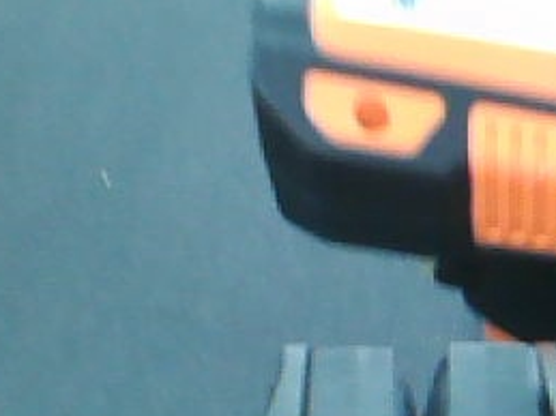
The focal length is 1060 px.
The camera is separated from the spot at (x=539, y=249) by 19 cm.
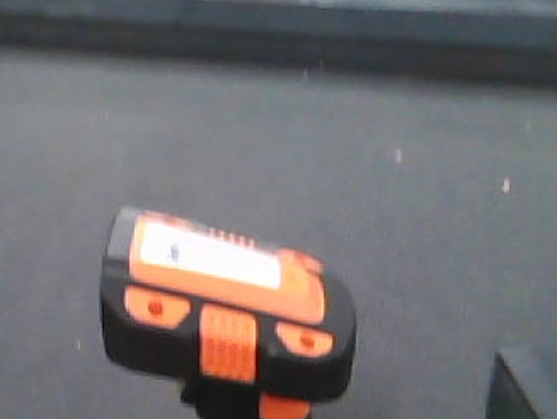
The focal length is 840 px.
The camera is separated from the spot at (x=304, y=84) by 90 cm.
